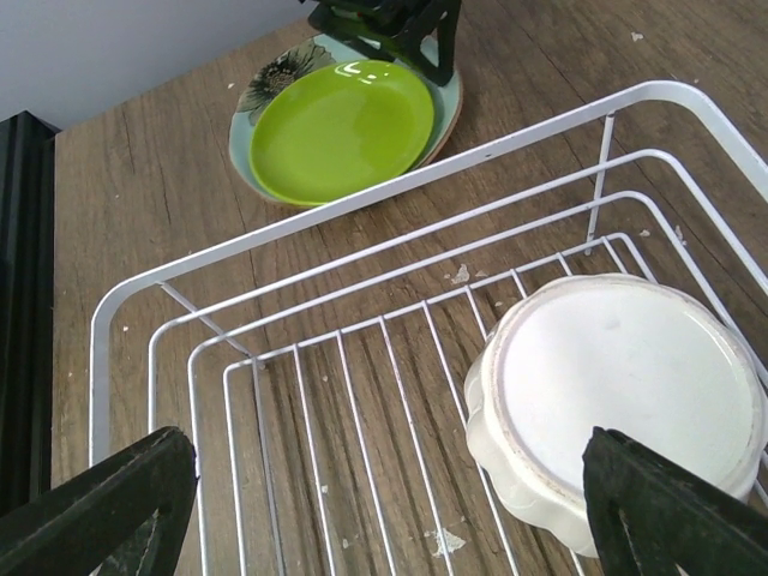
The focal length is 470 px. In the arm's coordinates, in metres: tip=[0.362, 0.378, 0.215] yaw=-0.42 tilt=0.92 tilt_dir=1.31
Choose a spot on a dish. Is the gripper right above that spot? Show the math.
Dish: at (609, 351)
Going straight down, the gripper lands at: (457, 500)
Gap right in the image: about 0.079 m
Gap up in the image: about 0.061 m
Image right, in the arm's axes = (cos(yaw), sin(yaw)) = (cos(-0.42), sin(-0.42)) = (0.913, -0.408)
Image up, in the arm's axes = (-sin(yaw), cos(yaw)) = (0.408, 0.913)
Move = gap right * image right + gap up * image up = 0.079 * (0.913, -0.408) + 0.061 * (0.408, 0.913) = (0.097, 0.023) m
New position = tip + move = (0.362, 0.378) + (0.097, 0.023) = (0.459, 0.401) m
Distance to move = sqrt(0.097^2 + 0.023^2) = 0.100 m
Lined up (within 0.02 m)? 0.100 >= 0.02, so no
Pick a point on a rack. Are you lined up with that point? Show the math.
Rack: at (273, 371)
Going straight down, the gripper lands at: (457, 500)
Gap right in the image: about -0.123 m
Gap up in the image: about 0.082 m
Image right, in the arm's axes = (cos(yaw), sin(yaw)) = (cos(-0.42), sin(-0.42)) = (0.913, -0.408)
Image up, in the arm's axes = (-sin(yaw), cos(yaw)) = (0.408, 0.913)
Move = gap right * image right + gap up * image up = -0.123 * (0.913, -0.408) + 0.082 * (0.408, 0.913) = (-0.079, 0.125) m
New position = tip + move = (0.362, 0.378) + (-0.079, 0.125) = (0.283, 0.503) m
Distance to move = sqrt((-0.079)^2 + 0.125^2) = 0.148 m
Lined up (within 0.02 m)? 0.148 >= 0.02, so no
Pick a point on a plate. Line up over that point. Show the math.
Plate: at (348, 129)
Going straight down, the gripper lands at: (457, 500)
Gap right in the image: about -0.072 m
Gap up in the image: about 0.282 m
Image right, in the arm's axes = (cos(yaw), sin(yaw)) = (cos(-0.42), sin(-0.42)) = (0.913, -0.408)
Image up, in the arm's axes = (-sin(yaw), cos(yaw)) = (0.408, 0.913)
Move = gap right * image right + gap up * image up = -0.072 * (0.913, -0.408) + 0.282 * (0.408, 0.913) = (0.049, 0.287) m
New position = tip + move = (0.362, 0.378) + (0.049, 0.287) = (0.411, 0.665) m
Distance to move = sqrt(0.049^2 + 0.287^2) = 0.291 m
Already lined up (within 0.02 m)? 0.291 >= 0.02, so no
